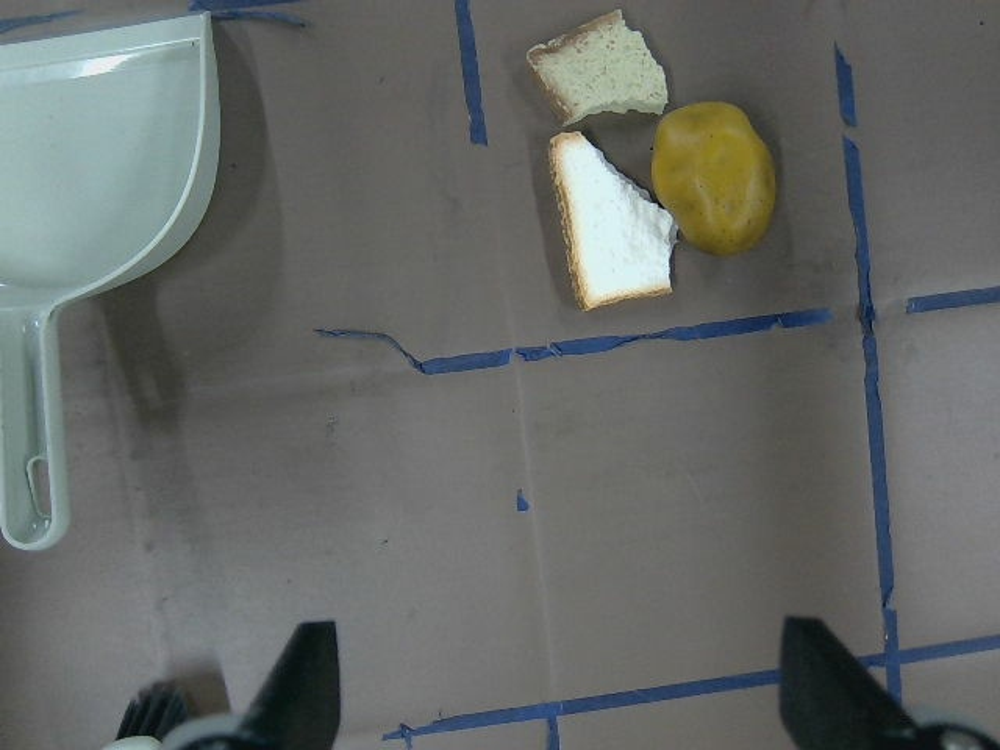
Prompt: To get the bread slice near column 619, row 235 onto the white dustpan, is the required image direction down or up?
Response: up

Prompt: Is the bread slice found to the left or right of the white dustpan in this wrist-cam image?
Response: right

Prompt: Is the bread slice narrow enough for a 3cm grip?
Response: no

